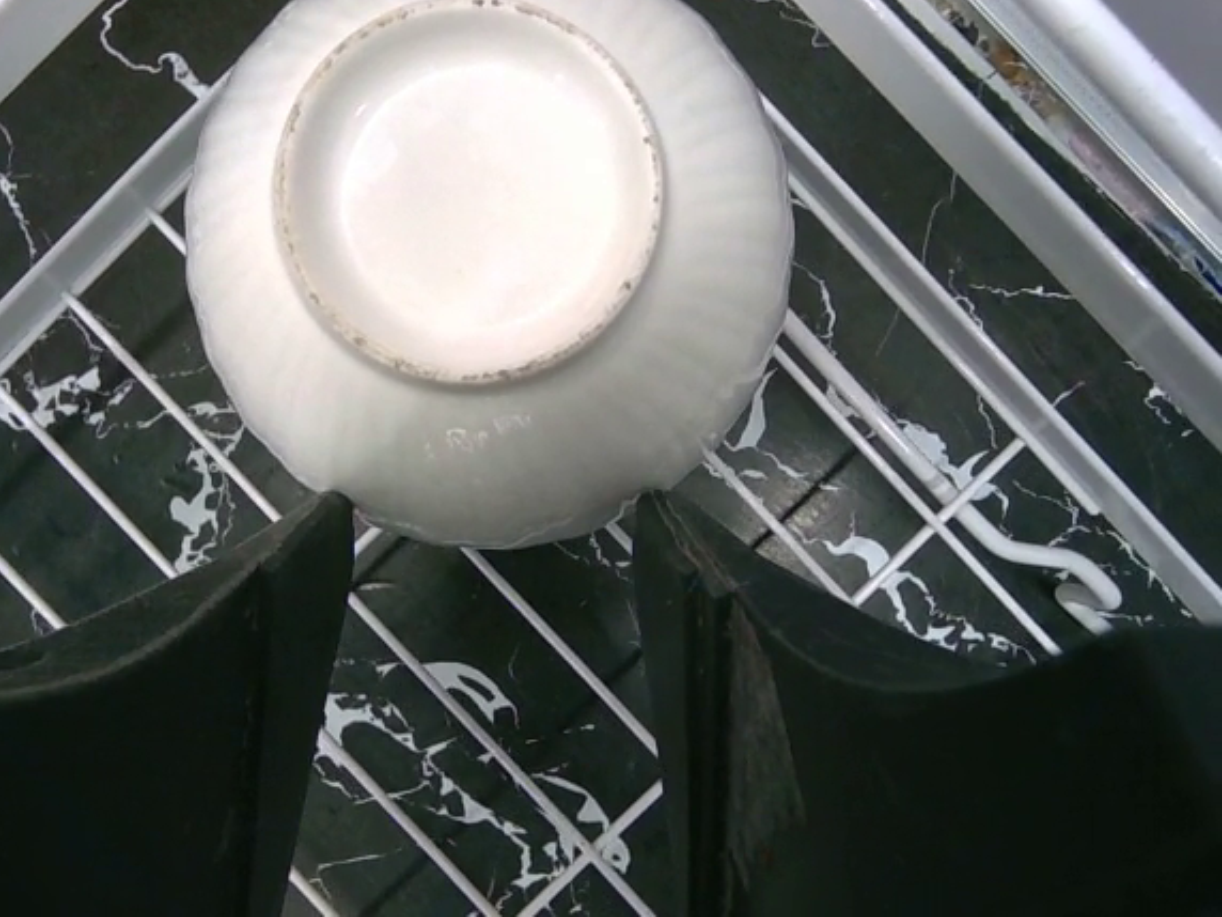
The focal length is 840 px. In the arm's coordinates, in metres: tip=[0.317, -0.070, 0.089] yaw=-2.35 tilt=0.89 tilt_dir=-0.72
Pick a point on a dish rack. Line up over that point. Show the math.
Dish rack: at (577, 864)
Where the gripper would land: (494, 506)
Gap right in the picture ≈ 0.016 m
Gap up in the picture ≈ -0.105 m
Picture right, in the arm's axes = (cos(yaw), sin(yaw)) = (cos(-2.35), sin(-2.35)) = (-0.703, -0.711)
Picture up, in the arm's axes = (-sin(yaw), cos(yaw)) = (0.711, -0.703)
Move = gap right · picture right + gap up · picture up = 0.016 · (-0.703, -0.711) + (-0.105) · (0.711, -0.703) = (-0.086, 0.062) m
Target = tip + move = (0.317, -0.070) + (-0.086, 0.062) = (0.231, -0.008) m
Length of the move = √((-0.086)² + 0.062²) = 0.106 m
Lined up to begin with (within 0.02 m)? 0.106 ≥ 0.02, so no
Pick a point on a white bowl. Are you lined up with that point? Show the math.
White bowl: at (488, 201)
Where the gripper would land: (494, 506)
Gap right in the picture ≈ 0.003 m
Gap up in the picture ≈ 0.045 m
Picture right, in the arm's axes = (cos(yaw), sin(yaw)) = (cos(-2.35), sin(-2.35)) = (-0.703, -0.711)
Picture up, in the arm's axes = (-sin(yaw), cos(yaw)) = (0.711, -0.703)
Move = gap right · picture right + gap up · picture up = 0.003 · (-0.703, -0.711) + 0.045 · (0.711, -0.703) = (0.030, -0.034) m
Target = tip + move = (0.317, -0.070) + (0.030, -0.034) = (0.347, -0.104) m
Length of the move = √(0.030² + (-0.034)²) = 0.045 m
Lined up (within 0.02 m)? 0.045 ≥ 0.02, so no
